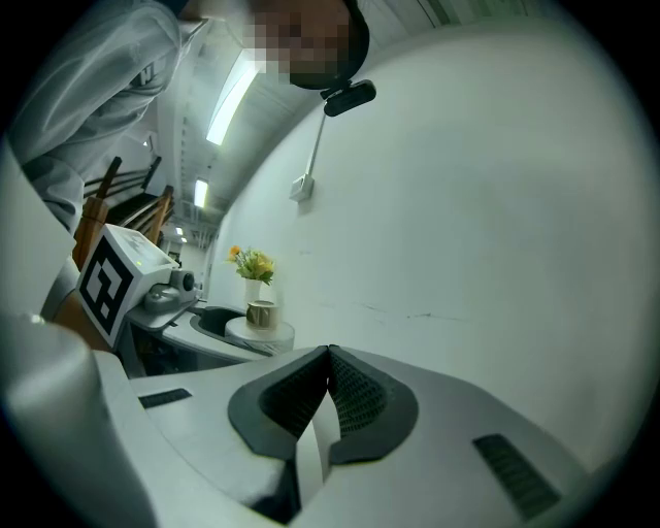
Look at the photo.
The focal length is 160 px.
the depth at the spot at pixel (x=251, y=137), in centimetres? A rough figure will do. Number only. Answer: 140
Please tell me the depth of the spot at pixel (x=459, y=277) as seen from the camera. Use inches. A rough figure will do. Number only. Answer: 8
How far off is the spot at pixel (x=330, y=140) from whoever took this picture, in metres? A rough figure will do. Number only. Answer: 0.50
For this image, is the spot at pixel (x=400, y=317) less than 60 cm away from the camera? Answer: Yep.
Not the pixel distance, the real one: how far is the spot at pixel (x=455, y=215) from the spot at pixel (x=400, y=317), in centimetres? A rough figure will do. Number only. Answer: 21
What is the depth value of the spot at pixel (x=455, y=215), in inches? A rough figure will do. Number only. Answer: 9
